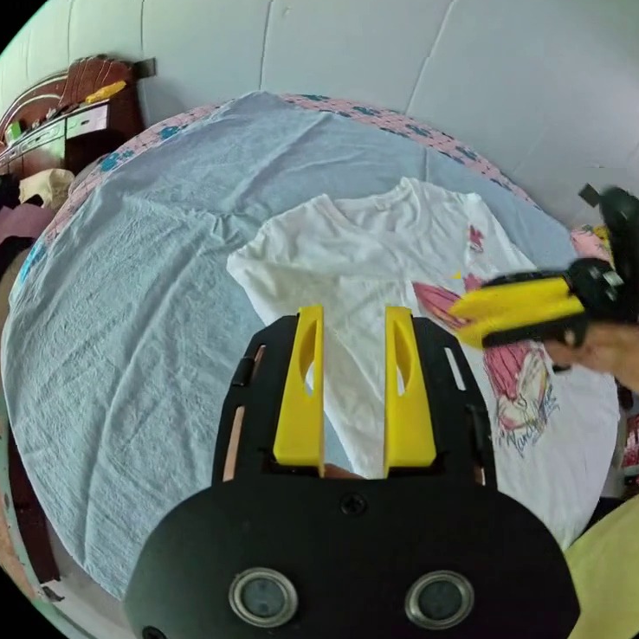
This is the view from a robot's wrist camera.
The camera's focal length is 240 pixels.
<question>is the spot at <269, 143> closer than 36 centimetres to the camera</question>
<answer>no</answer>
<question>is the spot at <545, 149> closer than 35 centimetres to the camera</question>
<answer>no</answer>
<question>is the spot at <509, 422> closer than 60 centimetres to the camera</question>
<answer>yes</answer>
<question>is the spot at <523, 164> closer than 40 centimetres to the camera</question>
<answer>no</answer>
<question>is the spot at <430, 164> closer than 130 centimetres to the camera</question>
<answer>yes</answer>
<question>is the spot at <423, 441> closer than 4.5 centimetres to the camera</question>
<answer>no</answer>
